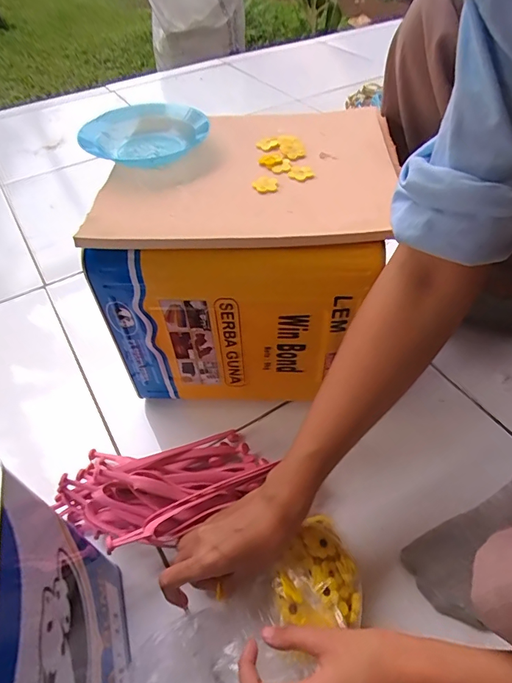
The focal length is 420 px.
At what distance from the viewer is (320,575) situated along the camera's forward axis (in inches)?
14.04

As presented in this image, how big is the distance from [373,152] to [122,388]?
2.395ft

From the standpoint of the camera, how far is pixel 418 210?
26.5 centimetres

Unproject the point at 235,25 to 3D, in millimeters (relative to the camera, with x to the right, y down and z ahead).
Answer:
(-71, -1097, 1459)

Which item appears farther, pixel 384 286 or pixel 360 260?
pixel 360 260

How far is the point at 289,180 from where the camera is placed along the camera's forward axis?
389mm

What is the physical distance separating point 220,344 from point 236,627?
10.04 inches

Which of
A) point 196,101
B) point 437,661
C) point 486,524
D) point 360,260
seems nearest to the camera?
point 437,661

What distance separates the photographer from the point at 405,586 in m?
0.396

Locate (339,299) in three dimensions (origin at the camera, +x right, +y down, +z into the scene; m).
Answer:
(0.075, -0.037, 0.375)

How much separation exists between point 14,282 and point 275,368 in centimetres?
125.4

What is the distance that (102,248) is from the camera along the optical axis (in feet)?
1.143

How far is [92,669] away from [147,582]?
129 millimetres

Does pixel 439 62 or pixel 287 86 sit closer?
pixel 439 62

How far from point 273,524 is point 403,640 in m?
0.114

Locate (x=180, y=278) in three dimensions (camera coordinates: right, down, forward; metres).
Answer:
(-0.066, -0.054, 0.365)

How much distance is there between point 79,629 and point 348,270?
1.077ft

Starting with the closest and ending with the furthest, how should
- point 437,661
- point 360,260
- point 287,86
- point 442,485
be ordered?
point 437,661 → point 360,260 → point 442,485 → point 287,86

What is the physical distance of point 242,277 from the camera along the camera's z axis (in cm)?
36.3

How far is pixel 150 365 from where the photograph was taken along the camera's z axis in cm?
46.3

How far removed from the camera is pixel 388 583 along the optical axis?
0.399 metres

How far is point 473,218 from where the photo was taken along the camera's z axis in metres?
0.242

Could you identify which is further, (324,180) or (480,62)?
(324,180)
